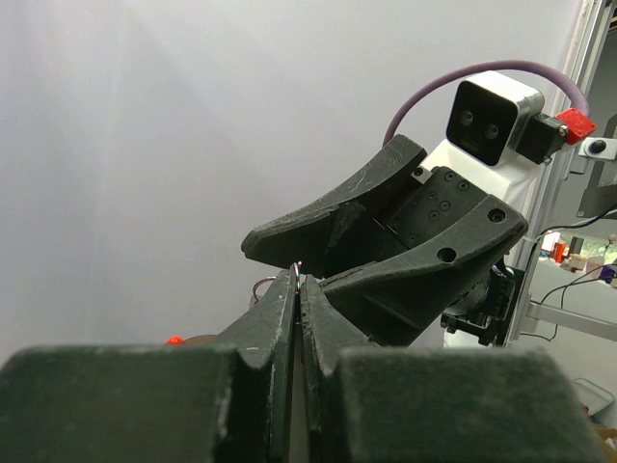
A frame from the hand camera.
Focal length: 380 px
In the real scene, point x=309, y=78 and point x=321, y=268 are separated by 53.1 centimeters, point to point.
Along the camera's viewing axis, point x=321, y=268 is 21.6 centimeters out.
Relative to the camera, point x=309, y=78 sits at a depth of 66.0 centimeters.
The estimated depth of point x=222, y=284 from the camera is 70.9 centimeters.
